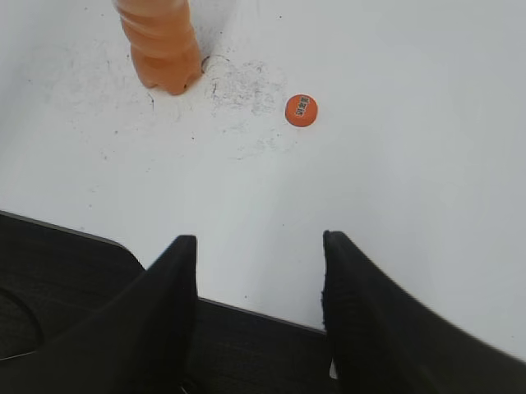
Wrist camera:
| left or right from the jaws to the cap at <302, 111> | right |
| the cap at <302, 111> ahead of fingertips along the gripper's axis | 9.8 in |
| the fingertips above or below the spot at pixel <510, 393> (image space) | above |
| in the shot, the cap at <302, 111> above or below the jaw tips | above |
